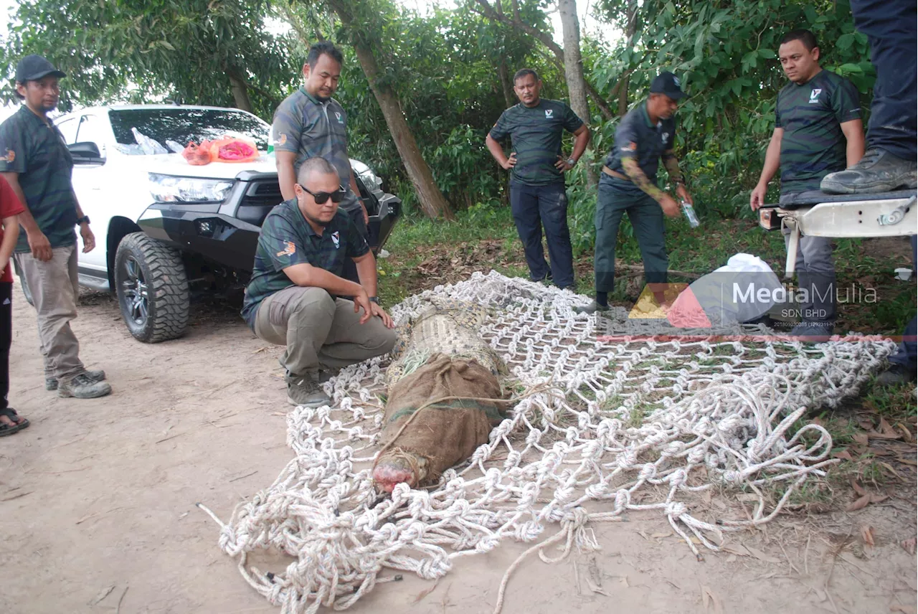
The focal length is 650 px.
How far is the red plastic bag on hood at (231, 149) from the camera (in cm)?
461.7
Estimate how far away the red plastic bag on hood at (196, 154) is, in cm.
449.2
